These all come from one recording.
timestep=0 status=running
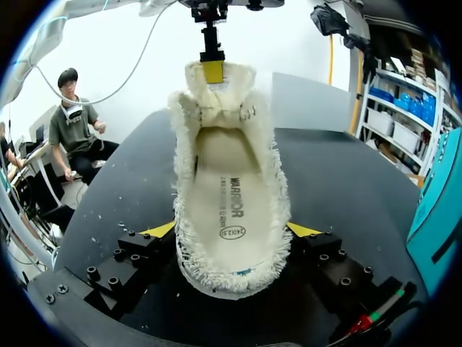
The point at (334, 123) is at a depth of 0.379 metres.
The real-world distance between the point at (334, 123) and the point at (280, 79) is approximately 0.229 metres.
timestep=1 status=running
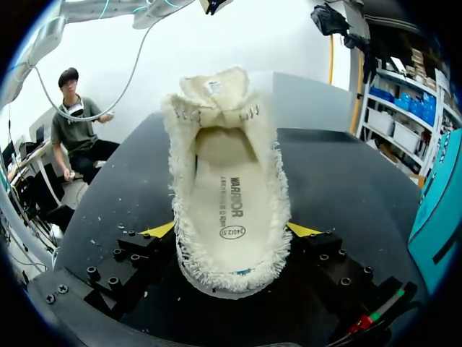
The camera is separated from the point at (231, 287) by 0.063 metres.
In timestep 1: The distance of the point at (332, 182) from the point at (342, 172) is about 0.049 metres.
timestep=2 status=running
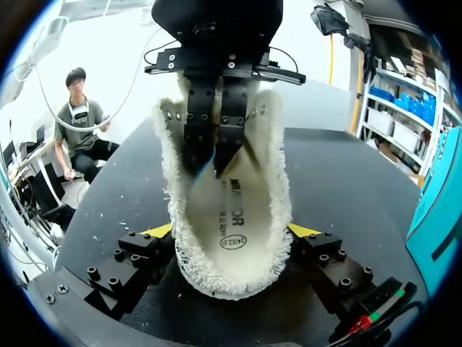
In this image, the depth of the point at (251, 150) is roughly 0.131 metres.
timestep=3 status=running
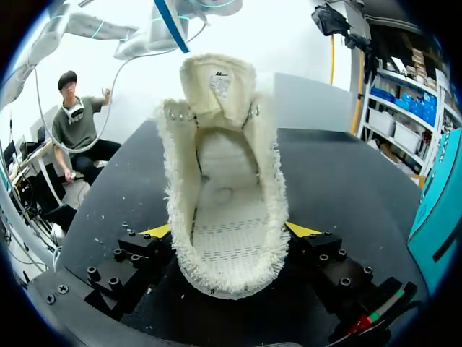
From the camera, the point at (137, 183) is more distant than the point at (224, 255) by 0.079 metres.
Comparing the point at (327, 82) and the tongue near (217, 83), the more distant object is the point at (327, 82).
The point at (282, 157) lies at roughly 0.235 metres from the camera.
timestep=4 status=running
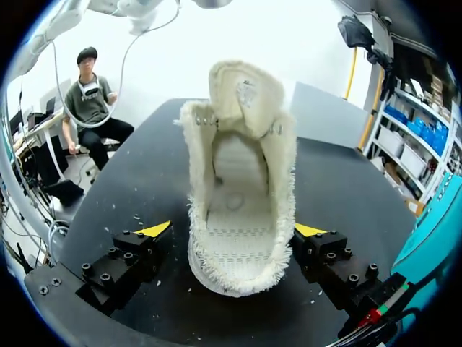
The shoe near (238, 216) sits 0.142 metres from the camera.
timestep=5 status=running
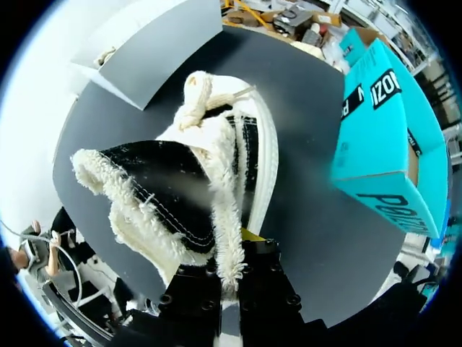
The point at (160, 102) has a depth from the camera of 0.252 metres.
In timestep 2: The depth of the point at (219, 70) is 0.095 metres.
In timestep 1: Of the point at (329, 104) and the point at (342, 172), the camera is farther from the point at (329, 104).
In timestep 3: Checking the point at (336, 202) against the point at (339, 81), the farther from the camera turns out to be the point at (339, 81).
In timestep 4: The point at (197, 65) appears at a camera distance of 1.166 metres.
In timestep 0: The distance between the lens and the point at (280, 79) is 0.298 metres.
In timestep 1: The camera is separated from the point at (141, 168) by 0.200 metres.
